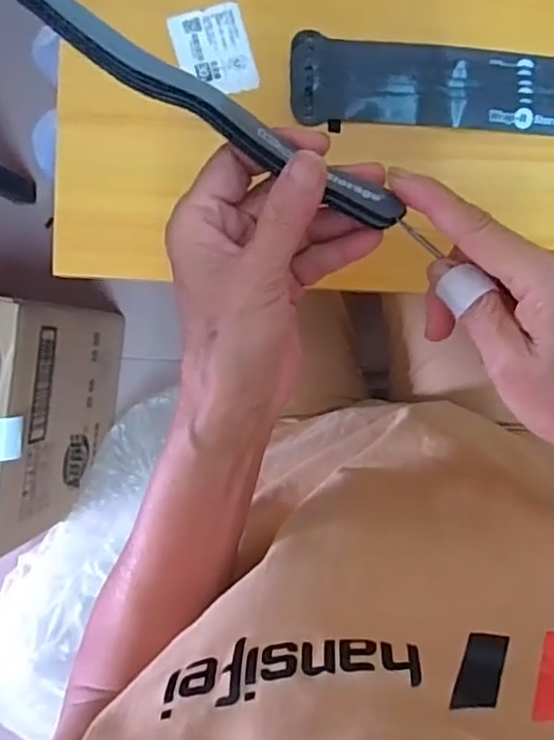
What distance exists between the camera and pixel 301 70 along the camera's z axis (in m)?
0.397

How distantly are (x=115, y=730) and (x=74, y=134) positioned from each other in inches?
14.32

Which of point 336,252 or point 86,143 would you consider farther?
point 86,143

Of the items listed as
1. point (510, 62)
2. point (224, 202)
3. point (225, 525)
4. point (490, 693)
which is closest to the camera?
point (490, 693)

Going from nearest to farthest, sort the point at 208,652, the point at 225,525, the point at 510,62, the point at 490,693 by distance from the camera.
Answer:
the point at 490,693 → the point at 208,652 → the point at 225,525 → the point at 510,62

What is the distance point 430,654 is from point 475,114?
34.8cm

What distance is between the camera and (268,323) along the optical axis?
24.1cm

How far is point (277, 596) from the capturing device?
0.828ft

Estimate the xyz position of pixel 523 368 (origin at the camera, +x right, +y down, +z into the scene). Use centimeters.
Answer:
(10.1, -0.1, 22.5)

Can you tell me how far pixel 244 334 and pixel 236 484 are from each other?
8.5cm

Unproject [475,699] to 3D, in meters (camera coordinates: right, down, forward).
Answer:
(0.070, 0.112, 0.193)

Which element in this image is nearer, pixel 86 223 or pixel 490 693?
pixel 490 693

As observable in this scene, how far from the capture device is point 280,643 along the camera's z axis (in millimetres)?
228

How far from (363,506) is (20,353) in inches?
19.50

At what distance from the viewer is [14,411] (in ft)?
2.260

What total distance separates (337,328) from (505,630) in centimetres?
35.3

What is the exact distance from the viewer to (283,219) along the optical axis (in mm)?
235

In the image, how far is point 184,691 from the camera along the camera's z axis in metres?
0.224

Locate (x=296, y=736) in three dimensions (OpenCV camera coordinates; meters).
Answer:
(0.009, 0.117, 0.191)

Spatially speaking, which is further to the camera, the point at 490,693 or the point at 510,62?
the point at 510,62

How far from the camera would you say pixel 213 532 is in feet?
0.991

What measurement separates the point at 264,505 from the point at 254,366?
0.575 feet

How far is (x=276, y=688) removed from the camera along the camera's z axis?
0.212 meters
